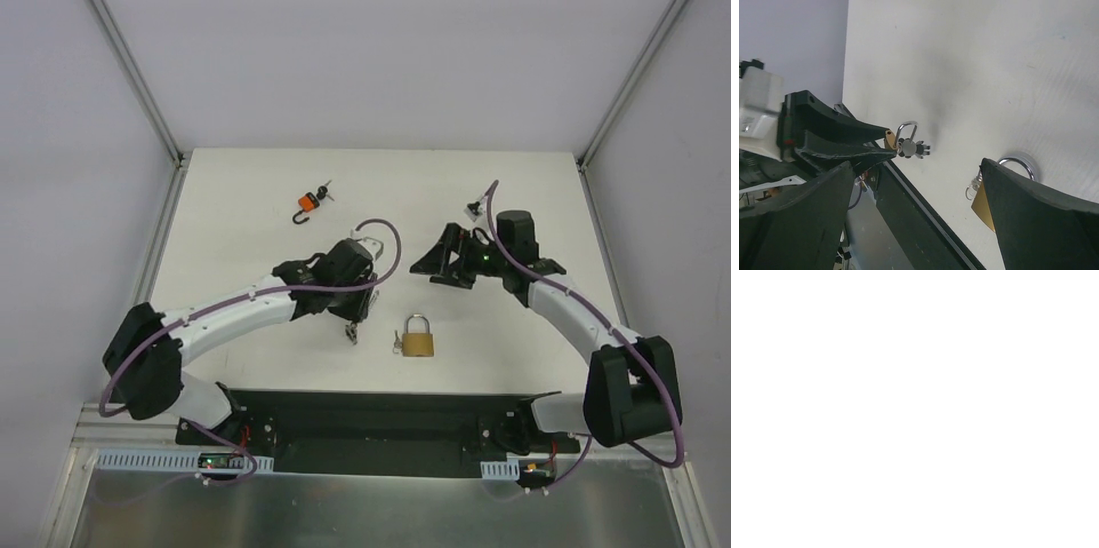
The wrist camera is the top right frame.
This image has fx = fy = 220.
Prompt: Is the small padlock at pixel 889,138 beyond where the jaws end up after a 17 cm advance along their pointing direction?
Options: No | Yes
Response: No

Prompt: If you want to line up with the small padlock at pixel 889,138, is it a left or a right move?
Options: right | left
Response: left

